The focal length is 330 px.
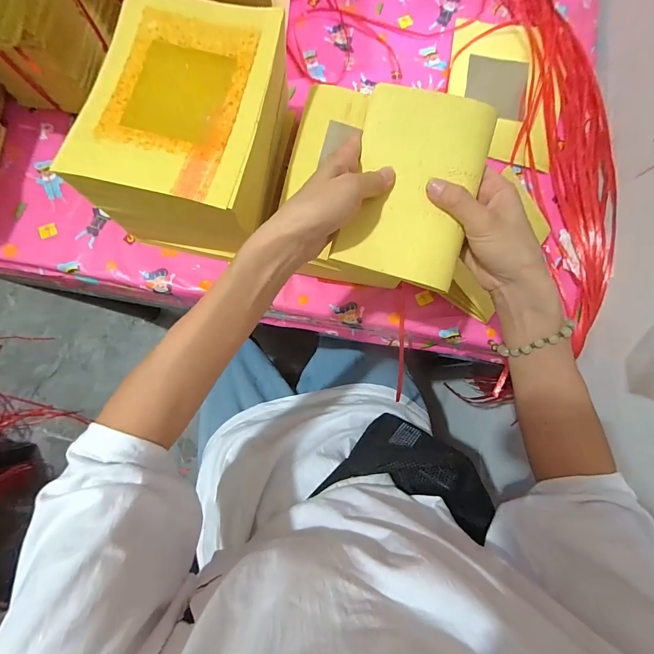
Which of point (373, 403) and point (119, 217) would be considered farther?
point (373, 403)

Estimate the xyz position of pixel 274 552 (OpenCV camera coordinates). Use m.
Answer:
(-0.043, 0.184, 0.272)

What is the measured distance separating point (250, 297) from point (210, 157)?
155 mm

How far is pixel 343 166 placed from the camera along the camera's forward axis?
26.6 cm

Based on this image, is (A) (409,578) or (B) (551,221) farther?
(B) (551,221)

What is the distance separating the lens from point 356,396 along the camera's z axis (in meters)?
0.547

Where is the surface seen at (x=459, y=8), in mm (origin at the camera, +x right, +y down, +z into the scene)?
(207, -496, 520)

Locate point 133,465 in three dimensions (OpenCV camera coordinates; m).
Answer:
(-0.145, 0.104, 0.250)

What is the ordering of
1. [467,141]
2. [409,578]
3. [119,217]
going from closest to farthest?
[409,578]
[467,141]
[119,217]

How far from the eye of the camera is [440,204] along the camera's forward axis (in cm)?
27.6

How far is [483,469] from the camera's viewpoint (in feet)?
2.110

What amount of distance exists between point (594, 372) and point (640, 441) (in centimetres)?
9.3

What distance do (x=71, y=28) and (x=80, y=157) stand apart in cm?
22.3

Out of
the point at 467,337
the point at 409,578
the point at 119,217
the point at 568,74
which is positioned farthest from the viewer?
the point at 568,74

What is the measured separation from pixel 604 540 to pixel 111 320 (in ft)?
4.176

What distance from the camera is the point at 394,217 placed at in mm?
290

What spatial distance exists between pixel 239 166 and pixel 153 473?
0.278 m

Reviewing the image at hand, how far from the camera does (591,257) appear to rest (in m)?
0.431

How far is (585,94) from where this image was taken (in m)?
0.470

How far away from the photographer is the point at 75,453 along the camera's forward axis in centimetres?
24.7

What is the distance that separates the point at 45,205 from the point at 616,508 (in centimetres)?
70.6

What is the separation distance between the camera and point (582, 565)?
0.258 meters

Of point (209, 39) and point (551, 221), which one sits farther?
point (551, 221)
